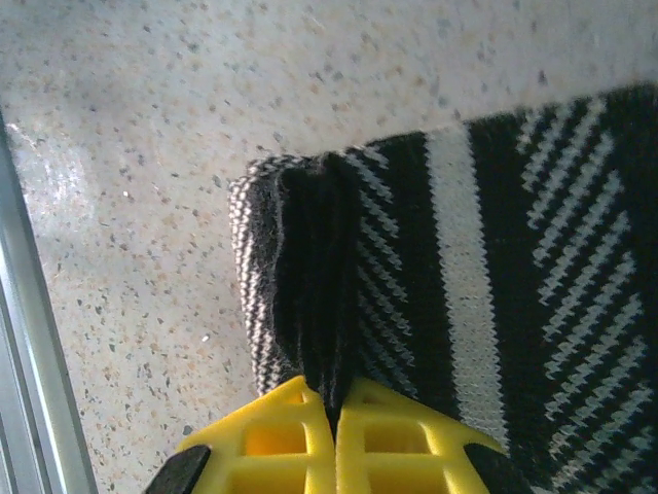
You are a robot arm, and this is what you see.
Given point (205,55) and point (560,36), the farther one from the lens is point (205,55).
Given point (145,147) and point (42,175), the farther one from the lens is point (42,175).
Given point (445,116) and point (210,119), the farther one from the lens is point (210,119).
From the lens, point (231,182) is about 12.9 cm away.
